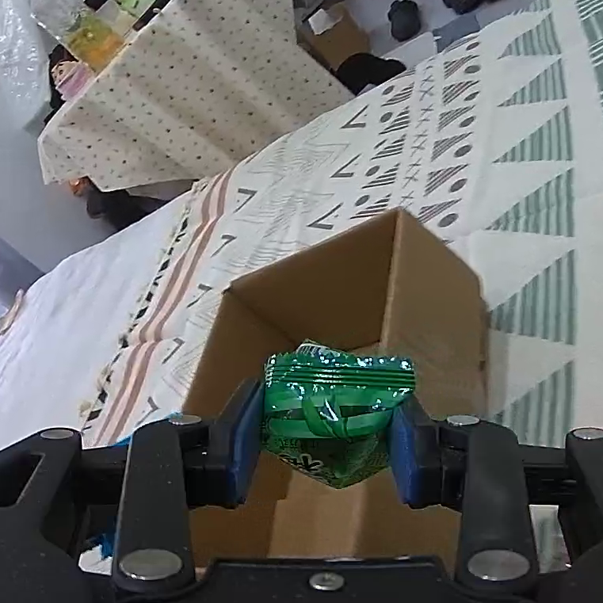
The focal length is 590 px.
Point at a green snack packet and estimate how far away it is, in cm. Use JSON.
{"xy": [330, 403], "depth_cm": 12.2}
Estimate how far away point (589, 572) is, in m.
0.052
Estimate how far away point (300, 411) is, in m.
0.122
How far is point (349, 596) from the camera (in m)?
0.052
